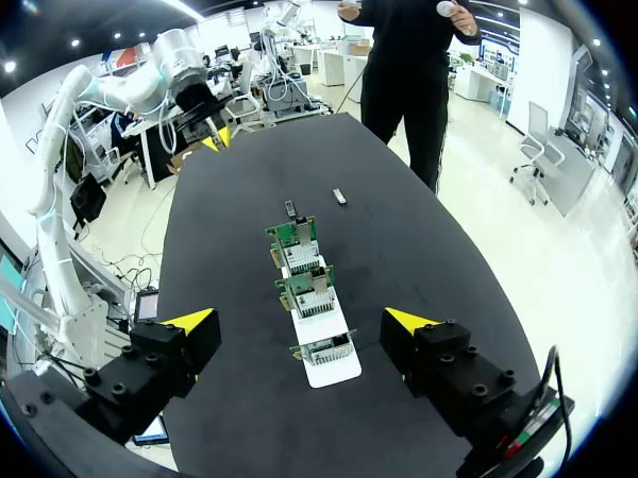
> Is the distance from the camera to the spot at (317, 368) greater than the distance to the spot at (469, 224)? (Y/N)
N
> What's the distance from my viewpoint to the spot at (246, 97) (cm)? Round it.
191
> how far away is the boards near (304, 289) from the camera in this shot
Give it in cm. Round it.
25
